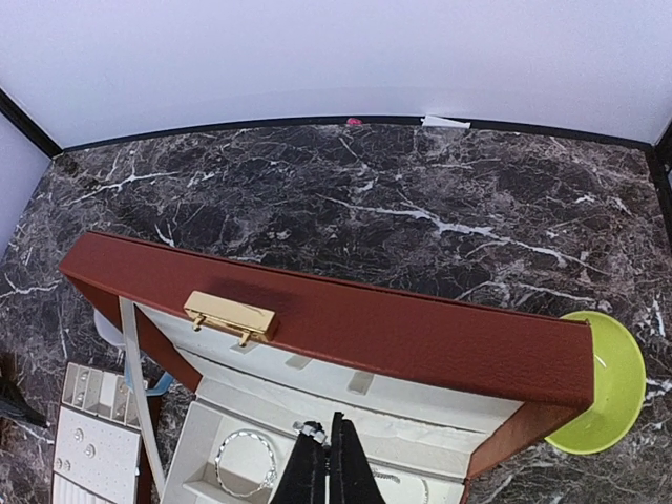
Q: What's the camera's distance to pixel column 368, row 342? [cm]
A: Approx. 10.2 cm
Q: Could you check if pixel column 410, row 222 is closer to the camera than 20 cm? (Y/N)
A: N
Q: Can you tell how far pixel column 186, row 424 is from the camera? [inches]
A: Approx. 10.2 in
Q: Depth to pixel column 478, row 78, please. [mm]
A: Approx. 369 mm
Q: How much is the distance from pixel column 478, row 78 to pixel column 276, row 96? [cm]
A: Approx. 27.1 cm
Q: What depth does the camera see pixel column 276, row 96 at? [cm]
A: Approx. 47.0 cm
